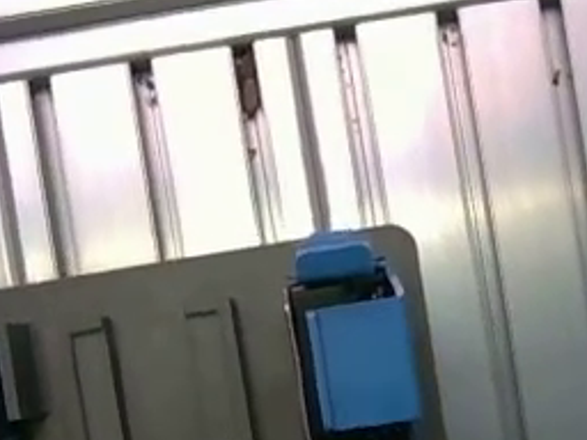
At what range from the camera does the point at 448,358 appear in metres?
0.345

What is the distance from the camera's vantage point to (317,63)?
36.5 cm

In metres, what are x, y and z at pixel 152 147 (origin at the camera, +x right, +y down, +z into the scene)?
(-0.054, -0.027, 0.368)

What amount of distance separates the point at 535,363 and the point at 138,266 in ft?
0.511

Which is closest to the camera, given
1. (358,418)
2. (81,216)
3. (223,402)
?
(358,418)

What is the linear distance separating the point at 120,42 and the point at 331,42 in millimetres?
81

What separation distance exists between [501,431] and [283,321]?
9.4 centimetres

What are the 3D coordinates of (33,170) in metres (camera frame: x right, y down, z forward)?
(-0.100, -0.018, 0.367)

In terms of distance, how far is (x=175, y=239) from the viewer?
36.1cm

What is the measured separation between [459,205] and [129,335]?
0.135m

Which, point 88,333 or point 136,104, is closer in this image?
point 88,333

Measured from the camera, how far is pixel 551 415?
13.35 inches

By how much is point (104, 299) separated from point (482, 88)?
0.166m

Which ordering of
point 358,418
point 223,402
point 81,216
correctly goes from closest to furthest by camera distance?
point 358,418, point 223,402, point 81,216

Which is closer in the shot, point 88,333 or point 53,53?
point 88,333

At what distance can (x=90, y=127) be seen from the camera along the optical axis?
14.48 inches

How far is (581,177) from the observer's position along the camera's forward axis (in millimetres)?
353

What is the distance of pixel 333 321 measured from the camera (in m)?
0.190

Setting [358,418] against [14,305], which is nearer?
[358,418]

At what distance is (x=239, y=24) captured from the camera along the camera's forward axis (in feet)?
1.207

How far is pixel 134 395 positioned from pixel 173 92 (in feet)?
0.386

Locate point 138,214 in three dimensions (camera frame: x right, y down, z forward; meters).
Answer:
(-0.059, -0.001, 0.361)

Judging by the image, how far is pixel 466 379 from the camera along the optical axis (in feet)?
1.126
